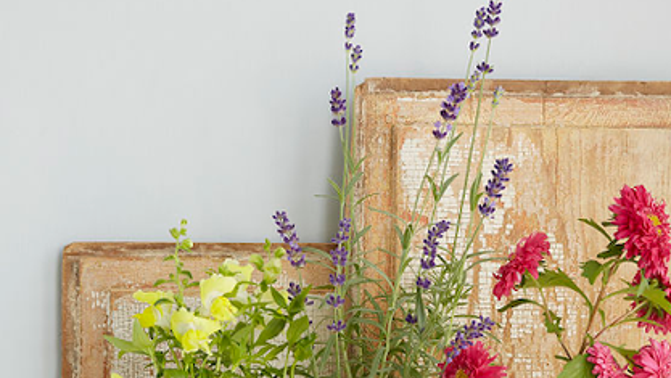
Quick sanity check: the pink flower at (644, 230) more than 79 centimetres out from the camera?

Yes.

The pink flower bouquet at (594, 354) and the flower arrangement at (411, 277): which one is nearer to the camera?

The pink flower bouquet.

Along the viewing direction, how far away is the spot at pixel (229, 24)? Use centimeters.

Around 116.2 centimetres.

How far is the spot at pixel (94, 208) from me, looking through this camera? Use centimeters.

Around 115.5 centimetres.

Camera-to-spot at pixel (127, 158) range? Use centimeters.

Around 115.8 centimetres.

